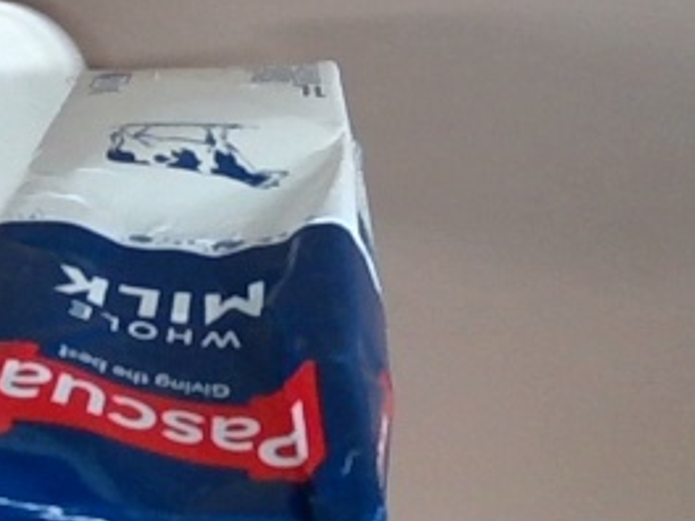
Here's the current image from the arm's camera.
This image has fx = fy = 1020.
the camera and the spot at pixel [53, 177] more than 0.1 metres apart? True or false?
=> true
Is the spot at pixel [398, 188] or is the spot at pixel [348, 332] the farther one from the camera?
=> the spot at pixel [398, 188]
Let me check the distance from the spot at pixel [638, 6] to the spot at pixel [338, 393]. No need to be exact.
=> about 0.30 metres
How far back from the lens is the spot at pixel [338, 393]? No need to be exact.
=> about 0.15 metres
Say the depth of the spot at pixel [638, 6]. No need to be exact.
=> about 0.40 metres
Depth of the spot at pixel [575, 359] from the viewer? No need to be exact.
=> about 0.46 metres
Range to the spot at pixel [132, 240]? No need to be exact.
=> about 0.19 metres
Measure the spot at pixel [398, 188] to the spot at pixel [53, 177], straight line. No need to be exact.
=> about 0.23 metres
